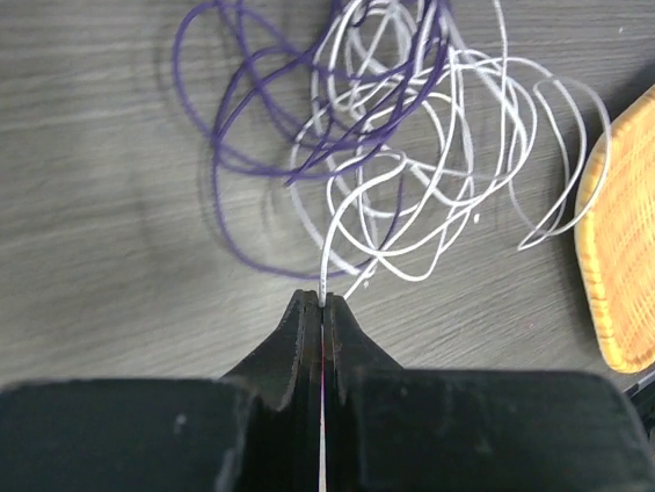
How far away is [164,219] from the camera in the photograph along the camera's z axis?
0.17 metres

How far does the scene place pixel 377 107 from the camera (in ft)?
0.64

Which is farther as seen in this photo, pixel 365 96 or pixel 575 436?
pixel 365 96

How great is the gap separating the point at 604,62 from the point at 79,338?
1.100 feet

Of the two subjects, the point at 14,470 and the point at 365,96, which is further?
the point at 365,96

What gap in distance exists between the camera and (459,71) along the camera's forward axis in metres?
0.23

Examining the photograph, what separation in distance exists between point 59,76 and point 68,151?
0.077ft

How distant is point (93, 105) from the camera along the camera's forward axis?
150 millimetres

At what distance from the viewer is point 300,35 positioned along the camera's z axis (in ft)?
0.60

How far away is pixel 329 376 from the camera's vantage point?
3.17 inches

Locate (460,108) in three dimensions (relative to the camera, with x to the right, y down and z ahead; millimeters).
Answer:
(68, -70, 232)

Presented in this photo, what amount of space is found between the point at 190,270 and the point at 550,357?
0.26 m

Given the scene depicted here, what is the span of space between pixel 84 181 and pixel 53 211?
1.4 centimetres

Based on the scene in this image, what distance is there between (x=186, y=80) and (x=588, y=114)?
0.26m

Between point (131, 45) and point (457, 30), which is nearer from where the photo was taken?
point (131, 45)

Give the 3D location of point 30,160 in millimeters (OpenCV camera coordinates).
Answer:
(-94, -27, 144)

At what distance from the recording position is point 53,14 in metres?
0.14

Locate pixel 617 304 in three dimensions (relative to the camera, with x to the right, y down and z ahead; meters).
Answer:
(0.212, 0.043, 0.328)

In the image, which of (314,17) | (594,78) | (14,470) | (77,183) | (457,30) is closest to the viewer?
(14,470)

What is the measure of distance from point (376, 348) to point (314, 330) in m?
0.02

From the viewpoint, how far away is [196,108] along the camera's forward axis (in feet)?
0.55

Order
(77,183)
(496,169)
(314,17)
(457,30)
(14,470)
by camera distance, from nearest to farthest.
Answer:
(14,470) < (77,183) < (314,17) < (457,30) < (496,169)

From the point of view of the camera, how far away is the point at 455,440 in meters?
0.03
